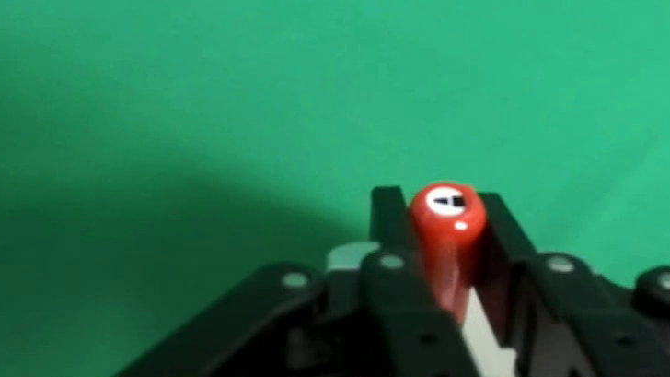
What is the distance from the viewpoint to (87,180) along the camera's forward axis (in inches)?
10.19

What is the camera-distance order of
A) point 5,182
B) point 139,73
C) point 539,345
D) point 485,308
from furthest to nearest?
point 139,73
point 5,182
point 485,308
point 539,345

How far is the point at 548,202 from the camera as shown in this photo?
309 millimetres

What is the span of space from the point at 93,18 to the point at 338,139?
0.368 ft

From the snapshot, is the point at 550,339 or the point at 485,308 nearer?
the point at 550,339

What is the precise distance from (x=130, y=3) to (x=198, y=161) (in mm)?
73

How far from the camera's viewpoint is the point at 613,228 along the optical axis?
31.5 cm

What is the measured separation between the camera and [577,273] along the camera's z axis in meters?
0.13

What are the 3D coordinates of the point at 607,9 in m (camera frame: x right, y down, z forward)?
(0.136, -0.089, 0.336)

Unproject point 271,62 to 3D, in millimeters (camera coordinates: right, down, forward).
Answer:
(-27, -54, 286)

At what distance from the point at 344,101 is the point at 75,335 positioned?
142mm

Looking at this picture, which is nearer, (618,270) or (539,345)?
(539,345)

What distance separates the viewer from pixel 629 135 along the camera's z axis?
0.33 metres

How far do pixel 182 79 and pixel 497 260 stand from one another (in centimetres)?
17.3

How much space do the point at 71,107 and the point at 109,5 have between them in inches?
1.81

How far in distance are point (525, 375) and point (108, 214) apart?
17.8 centimetres

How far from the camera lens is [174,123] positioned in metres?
0.27

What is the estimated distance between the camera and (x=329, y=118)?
289mm

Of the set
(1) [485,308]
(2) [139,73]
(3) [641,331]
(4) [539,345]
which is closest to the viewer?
(3) [641,331]

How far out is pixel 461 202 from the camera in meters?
0.16

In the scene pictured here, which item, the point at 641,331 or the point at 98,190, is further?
the point at 98,190

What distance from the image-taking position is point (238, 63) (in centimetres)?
28.3

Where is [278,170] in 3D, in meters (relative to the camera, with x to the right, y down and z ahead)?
(-0.024, -0.008, 0.279)
